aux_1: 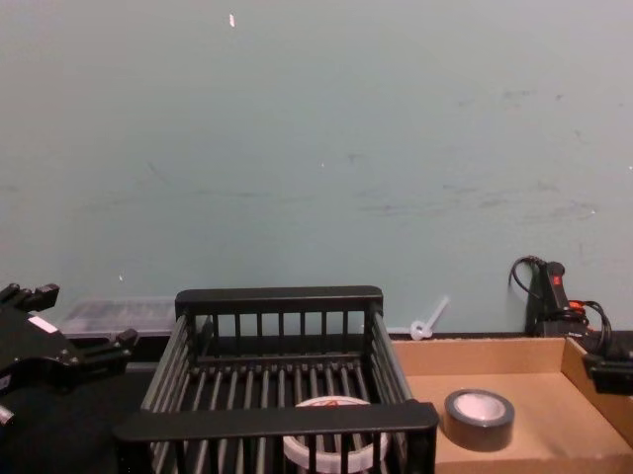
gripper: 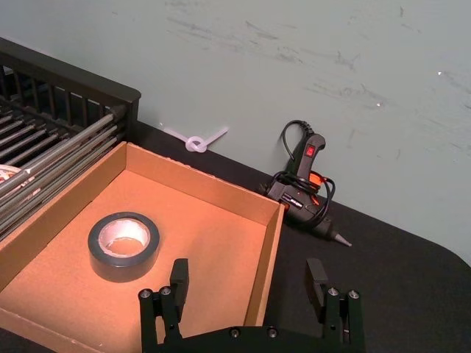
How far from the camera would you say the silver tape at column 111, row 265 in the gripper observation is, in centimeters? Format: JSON {"value_cm": 23.1}
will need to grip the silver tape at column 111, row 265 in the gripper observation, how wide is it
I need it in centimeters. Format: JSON {"value_cm": 5.5}
